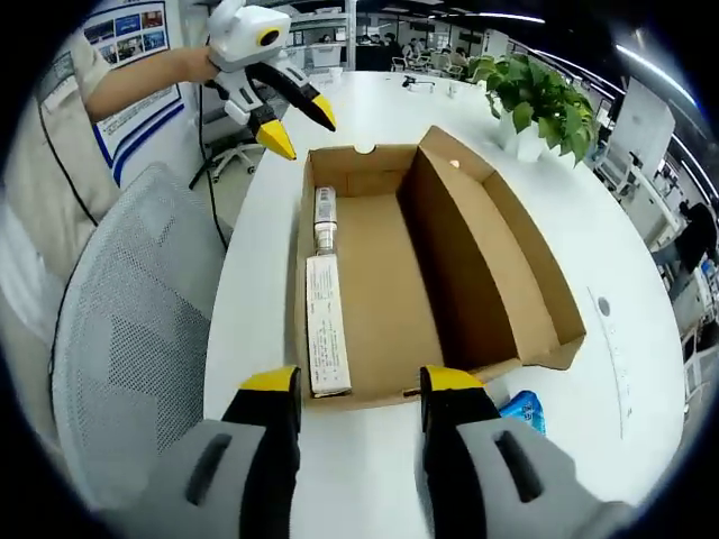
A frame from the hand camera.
**Question:** Pixel (244, 80) — depth, in inches? Number only.
**Answer:** 6.5

**Question:** Work out how far the open shoe box seen at (421, 275) is from the camera's viewpoint. Give it in inches. Number only.
**Answer:** 10.7

**Question:** How far away does pixel (178, 142) sit from the point where this was shot, in inches? Number only.
**Answer:** 51.8

**Question:** Please tell me the depth of pixel (223, 270) as seen from the camera. Give it in inches. Number only.
**Answer:** 10.9

